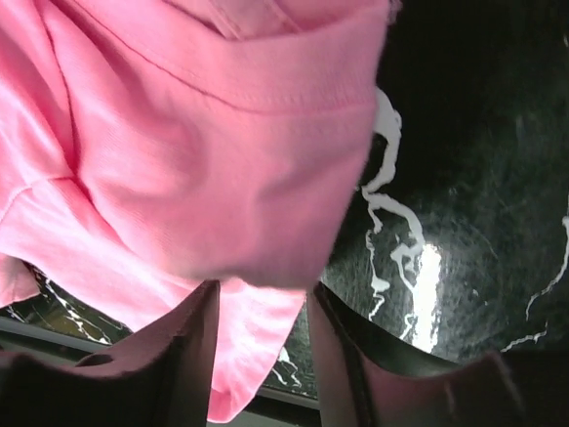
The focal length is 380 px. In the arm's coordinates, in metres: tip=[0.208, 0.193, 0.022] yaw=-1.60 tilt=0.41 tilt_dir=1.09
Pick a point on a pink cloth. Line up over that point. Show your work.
Pink cloth: at (143, 146)
Going straight down, the gripper lands at: (275, 263)
Error right in the picture ~ -0.025 m
Error up in the picture ~ 0.064 m
Picture right, in the arm's axes = (cos(yaw), sin(yaw)) = (cos(-1.60), sin(-1.60)) = (-0.029, -1.000)
Picture up, in the arm's axes = (-sin(yaw), cos(yaw)) = (1.000, -0.029)
Move = error right * picture right + error up * picture up = -0.025 * (-0.029, -1.000) + 0.064 * (1.000, -0.029) = (0.065, 0.023) m
Goal = tip + move = (0.208, 0.193) + (0.065, 0.023) = (0.273, 0.216) m
Distance to move = sqrt(0.065**2 + 0.023**2) = 0.069 m
Already lined up (within 0.02 m)? 0.069 >= 0.02, so no
